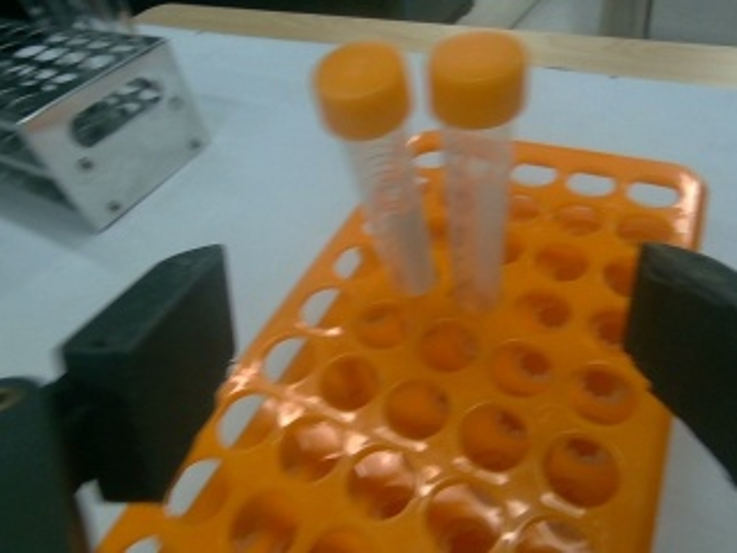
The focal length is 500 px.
Suppose the orange cap located at column 477, row 67 and the orange-capped tube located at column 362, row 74 switched positions. On which side of the orange cap located at column 477, row 67 would the orange-capped tube then be, right or left? right
Facing the camera, which way do I nudge the orange cap located at column 477, row 67 so it gets nearer the orange-capped tube, my right or left? right
Would cropping away the left half of the photo leave the perforated silver metal rack located at column 56, row 109 in it? no
With the camera turning leftward, would whatever is at the centre of the current view leave the shot earlier or later than the perforated silver metal rack located at column 56, row 109? earlier
